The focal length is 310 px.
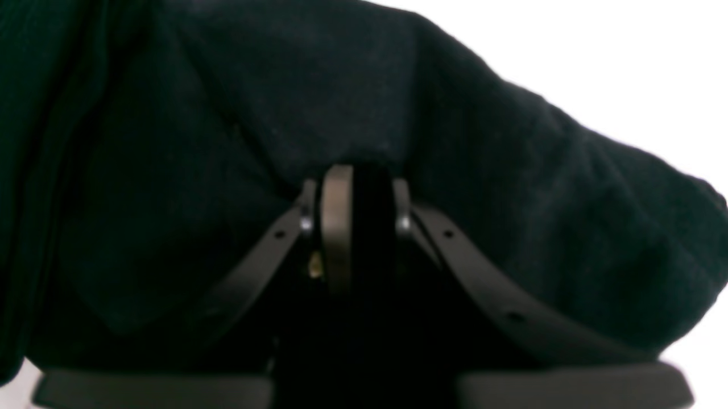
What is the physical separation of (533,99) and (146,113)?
0.138 m

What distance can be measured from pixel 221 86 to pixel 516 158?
0.108 metres

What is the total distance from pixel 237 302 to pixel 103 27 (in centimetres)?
11.9

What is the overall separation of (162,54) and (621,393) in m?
0.151

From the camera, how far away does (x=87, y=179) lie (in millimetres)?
110

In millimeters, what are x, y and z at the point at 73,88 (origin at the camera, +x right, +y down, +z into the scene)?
(-105, -42, 111)

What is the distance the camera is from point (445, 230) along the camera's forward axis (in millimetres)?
85

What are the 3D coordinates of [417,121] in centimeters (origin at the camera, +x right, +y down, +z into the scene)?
(2.0, -3.1, 11.6)

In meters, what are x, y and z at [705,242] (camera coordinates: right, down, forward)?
(0.118, 0.013, 0.106)

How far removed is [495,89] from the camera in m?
0.108

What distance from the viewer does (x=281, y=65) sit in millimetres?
115

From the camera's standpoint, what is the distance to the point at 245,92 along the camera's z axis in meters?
0.113

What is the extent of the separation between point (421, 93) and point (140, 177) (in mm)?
105

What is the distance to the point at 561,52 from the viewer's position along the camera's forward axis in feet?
0.433

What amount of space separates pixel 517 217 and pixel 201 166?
0.111 m

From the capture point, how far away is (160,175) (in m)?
0.109

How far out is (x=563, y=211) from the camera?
10.9 cm

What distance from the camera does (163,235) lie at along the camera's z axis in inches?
4.23
